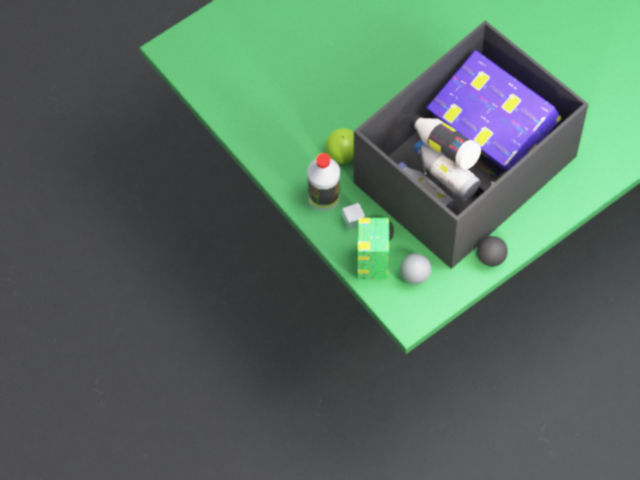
what depth is the surface at (463, 112) at
Measure in meters.
Answer: 3.83
Please tell me the depth of the cube at (352, 215) as seen from the camera. Measure in meters.
Answer: 3.85
What is the distance between the camera and the bottle at (323, 183) in meters?
Answer: 3.79
Checking: how far is the surface at (512, 0) from my camera right now in meters?
Answer: 4.15
Estimate the distance that separates the bottle at (323, 183) and the cube at (352, 215). Measure in meters.
Answer: 0.11
Report the depth value at the surface at (385, 273). Measure in meters.
Answer: 3.79
Work out whether the surface at (494, 221) or the surface at (198, 244) is the more distant one.
Answer: surface at (198, 244)
Estimate depth: the surface at (297, 58). Measure in meters.
Answer: 4.08
